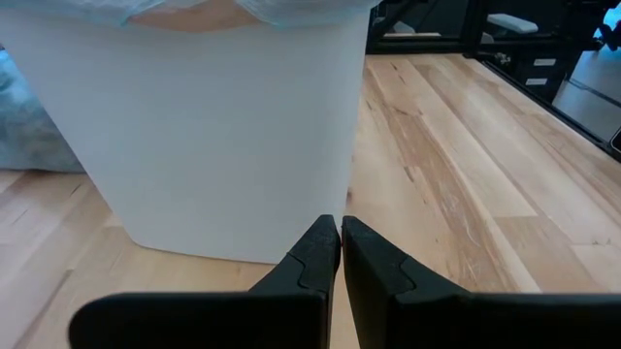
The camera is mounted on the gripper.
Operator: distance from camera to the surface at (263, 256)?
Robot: about 240 mm
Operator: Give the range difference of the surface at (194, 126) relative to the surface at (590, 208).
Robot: about -129 mm
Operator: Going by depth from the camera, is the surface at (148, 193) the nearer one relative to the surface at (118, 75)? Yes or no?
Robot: no
